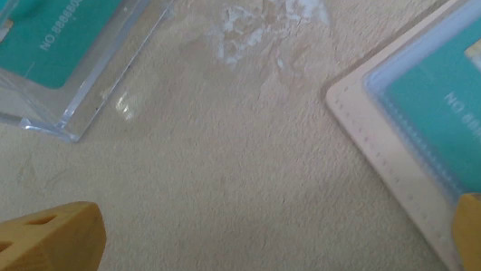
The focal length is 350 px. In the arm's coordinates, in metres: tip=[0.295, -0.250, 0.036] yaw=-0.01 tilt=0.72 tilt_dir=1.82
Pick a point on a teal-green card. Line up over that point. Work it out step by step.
Teal-green card: at (477, 108)
Spot straight below the gripper: (287, 205)
Error right in the picture ≈ 0.056 m
Error up in the picture ≈ 0.029 m
Picture right, in the arm's axes = (cos(yaw), sin(yaw)) = (cos(-0.01), sin(-0.01)) = (1.000, -0.010)
Picture up, in the arm's axes = (-sin(yaw), cos(yaw)) = (0.010, 1.000)
Move = error right · picture right + error up · picture up = 0.056 · (1.000, -0.010) + 0.029 · (0.010, 1.000) = (0.056, 0.028) m
New position = tip + move = (0.295, -0.250) + (0.056, 0.028) = (0.351, -0.222) m
Length of the move = √(0.056² + 0.028²) = 0.063 m
Lined up before the move (within 0.02 m)? 0.063 ≥ 0.02, so no
